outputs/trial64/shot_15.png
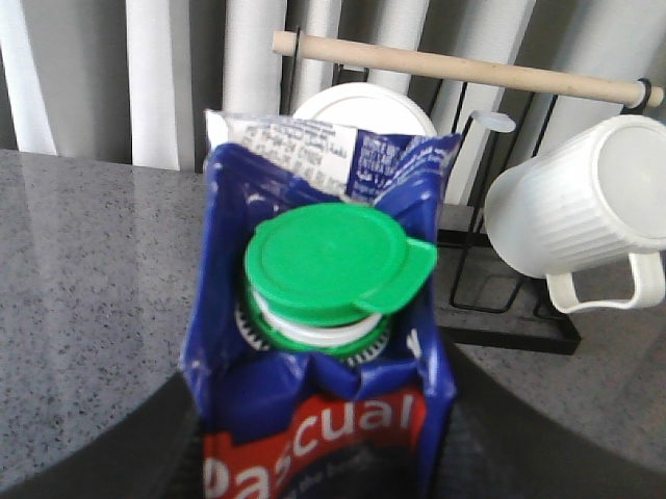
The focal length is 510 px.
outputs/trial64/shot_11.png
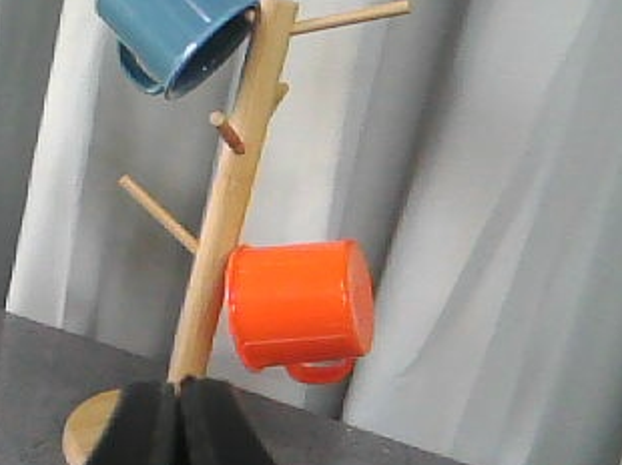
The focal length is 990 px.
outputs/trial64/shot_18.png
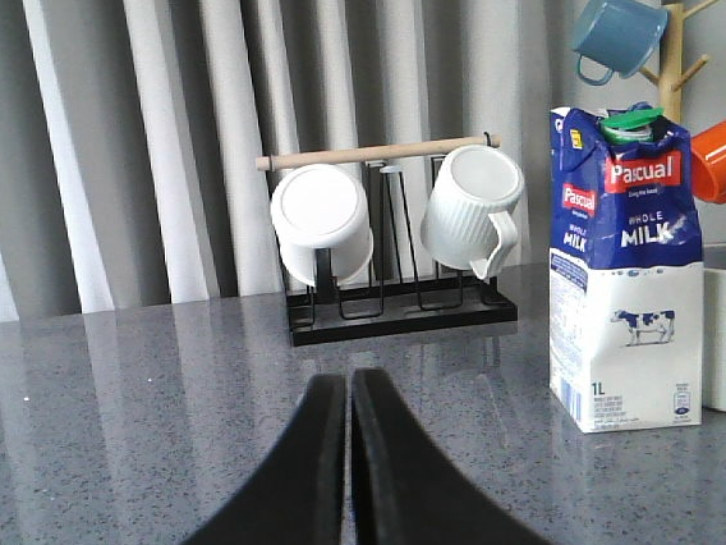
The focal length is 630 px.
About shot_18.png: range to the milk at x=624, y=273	36.9 cm.
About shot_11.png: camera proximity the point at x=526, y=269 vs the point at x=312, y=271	The point at x=312, y=271.
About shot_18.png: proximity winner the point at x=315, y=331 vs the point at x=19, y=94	The point at x=315, y=331.
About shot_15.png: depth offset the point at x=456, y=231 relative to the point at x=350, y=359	37.1 cm.
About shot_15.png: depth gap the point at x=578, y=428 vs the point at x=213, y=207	22.2 cm.
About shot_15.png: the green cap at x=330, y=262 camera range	8.7 cm.
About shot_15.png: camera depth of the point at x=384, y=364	8.7 cm.
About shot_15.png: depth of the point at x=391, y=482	9.5 cm.
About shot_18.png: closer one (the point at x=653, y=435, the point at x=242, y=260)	The point at x=653, y=435.
